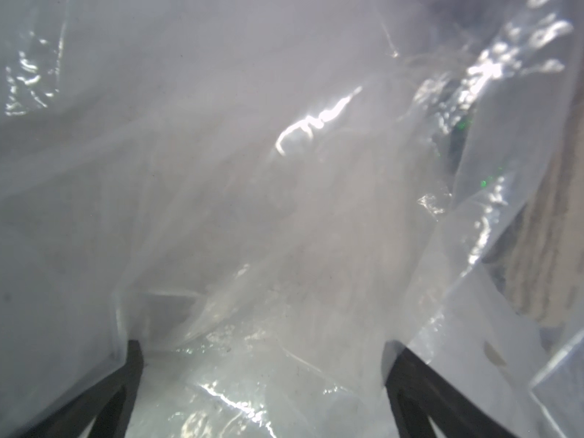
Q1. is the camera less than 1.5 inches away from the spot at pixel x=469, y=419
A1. no

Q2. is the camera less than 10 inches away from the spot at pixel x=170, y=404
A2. yes

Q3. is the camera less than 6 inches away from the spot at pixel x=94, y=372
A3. yes

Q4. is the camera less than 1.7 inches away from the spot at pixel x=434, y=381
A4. no

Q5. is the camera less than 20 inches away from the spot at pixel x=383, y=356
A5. yes

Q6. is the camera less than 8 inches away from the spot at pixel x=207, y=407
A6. yes

